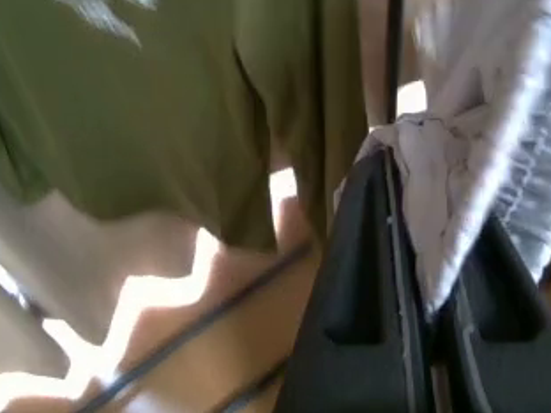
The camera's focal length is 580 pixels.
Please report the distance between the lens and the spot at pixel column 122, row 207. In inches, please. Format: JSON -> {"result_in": 27.1}
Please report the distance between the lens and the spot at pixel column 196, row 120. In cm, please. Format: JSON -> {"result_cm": 49.0}
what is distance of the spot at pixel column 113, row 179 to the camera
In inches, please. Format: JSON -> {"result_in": 25.7}
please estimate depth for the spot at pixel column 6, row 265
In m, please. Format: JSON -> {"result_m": 0.800}
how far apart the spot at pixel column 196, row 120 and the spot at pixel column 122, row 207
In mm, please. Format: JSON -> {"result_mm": 237}
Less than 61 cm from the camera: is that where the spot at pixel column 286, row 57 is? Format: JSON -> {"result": true}
